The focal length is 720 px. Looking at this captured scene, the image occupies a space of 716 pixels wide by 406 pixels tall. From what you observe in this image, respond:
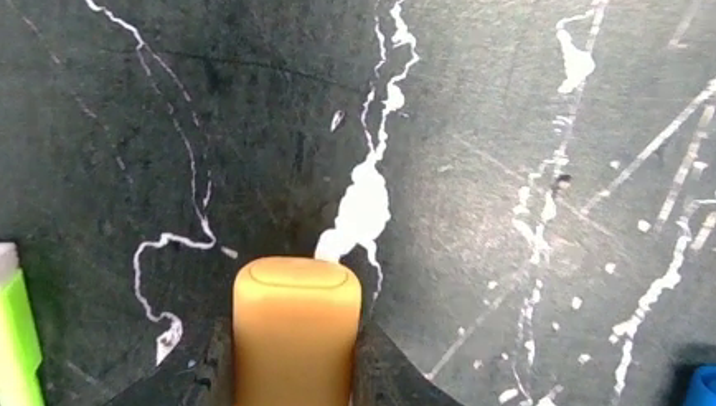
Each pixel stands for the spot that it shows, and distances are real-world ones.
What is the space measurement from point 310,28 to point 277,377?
0.066 meters

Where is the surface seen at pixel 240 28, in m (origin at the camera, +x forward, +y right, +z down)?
(0.136, -0.023, -0.033)

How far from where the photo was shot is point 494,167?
0.149 m

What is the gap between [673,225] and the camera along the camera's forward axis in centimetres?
15.5

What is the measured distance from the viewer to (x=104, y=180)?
145mm

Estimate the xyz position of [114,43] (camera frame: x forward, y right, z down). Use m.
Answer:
(0.136, -0.047, -0.030)

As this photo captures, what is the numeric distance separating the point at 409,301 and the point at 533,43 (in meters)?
0.059

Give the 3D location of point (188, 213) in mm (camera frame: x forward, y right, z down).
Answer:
(149, -36, 2)

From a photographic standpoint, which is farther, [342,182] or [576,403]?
[576,403]

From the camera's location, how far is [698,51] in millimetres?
142

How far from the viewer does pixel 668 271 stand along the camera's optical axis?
159 millimetres

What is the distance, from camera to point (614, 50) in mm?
141

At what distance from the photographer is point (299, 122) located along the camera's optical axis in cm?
14.3

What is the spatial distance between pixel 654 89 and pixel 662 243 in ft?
0.111

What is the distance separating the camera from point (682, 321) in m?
0.164

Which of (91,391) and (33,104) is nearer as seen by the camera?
(33,104)

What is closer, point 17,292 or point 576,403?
point 17,292

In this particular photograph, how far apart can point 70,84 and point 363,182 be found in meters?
0.062

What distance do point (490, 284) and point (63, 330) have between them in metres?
0.097

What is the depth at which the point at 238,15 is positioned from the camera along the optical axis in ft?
0.443

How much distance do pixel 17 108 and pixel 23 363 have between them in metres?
0.055
